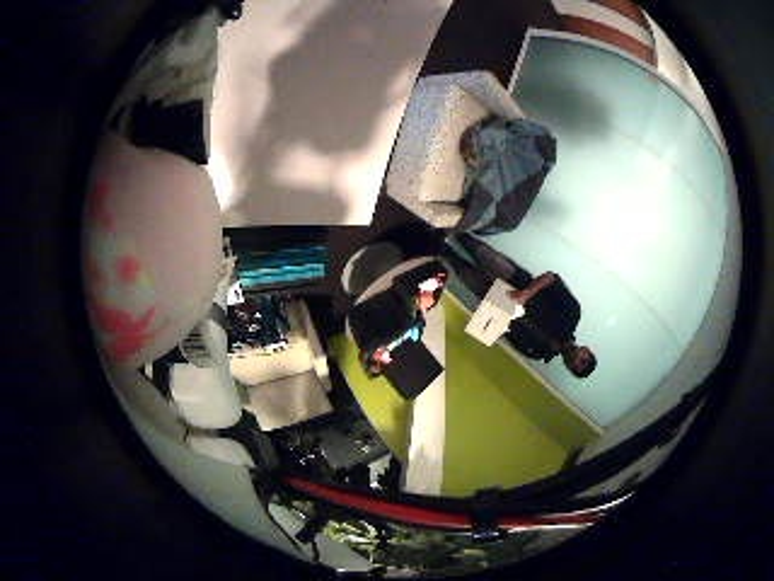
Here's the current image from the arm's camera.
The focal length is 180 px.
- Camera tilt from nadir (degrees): 58°
